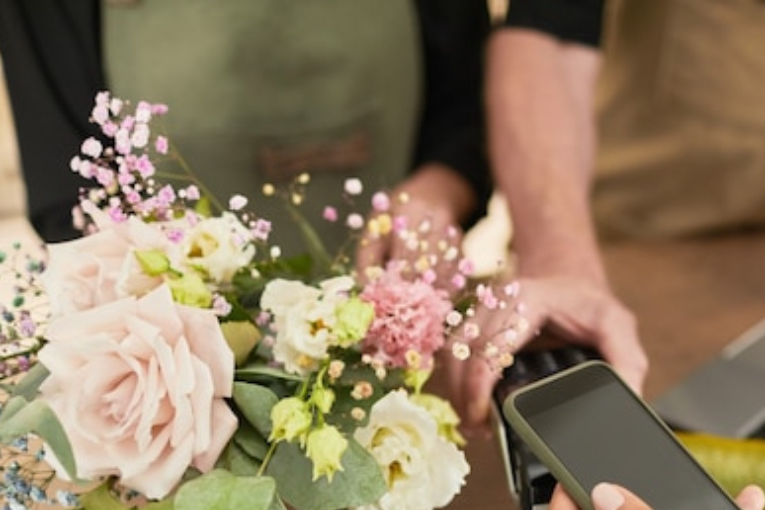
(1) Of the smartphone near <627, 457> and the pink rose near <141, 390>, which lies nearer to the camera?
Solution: the pink rose
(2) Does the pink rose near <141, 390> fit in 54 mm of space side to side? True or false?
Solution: false
